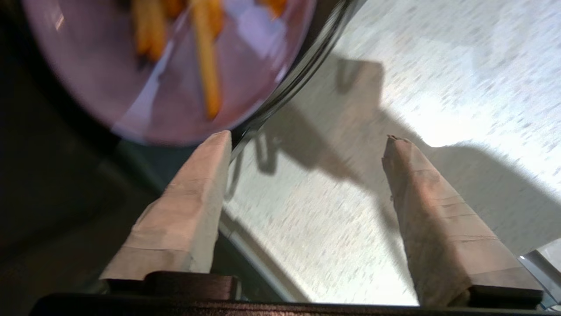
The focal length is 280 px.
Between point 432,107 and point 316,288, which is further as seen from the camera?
point 316,288

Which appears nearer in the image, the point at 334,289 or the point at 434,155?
the point at 434,155

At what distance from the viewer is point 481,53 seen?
194 mm

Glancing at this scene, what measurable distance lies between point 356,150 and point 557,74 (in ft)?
0.46

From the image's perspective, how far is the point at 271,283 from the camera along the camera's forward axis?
0.31 m

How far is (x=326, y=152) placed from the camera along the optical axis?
9.78 inches

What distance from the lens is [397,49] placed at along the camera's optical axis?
8.23 inches

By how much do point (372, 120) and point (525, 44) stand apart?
0.11 m

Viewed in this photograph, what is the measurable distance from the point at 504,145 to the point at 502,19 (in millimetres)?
88

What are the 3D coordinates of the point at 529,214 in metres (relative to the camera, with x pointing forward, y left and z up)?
(0.215, -0.193, -0.042)

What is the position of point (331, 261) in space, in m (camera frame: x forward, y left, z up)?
(0.280, -0.051, -0.101)

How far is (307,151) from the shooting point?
25.3 cm

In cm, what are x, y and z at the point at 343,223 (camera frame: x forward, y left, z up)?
(26.4, -5.9, -5.9)

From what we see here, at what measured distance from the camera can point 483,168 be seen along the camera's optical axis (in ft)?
0.71

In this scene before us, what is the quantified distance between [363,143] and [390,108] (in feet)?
0.12

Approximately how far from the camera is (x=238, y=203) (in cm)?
29.1

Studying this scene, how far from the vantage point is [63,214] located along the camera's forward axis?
0.770ft

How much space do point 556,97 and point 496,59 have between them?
0.05m

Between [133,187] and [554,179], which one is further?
[133,187]

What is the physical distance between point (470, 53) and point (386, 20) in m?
0.06

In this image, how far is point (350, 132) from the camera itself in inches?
9.36
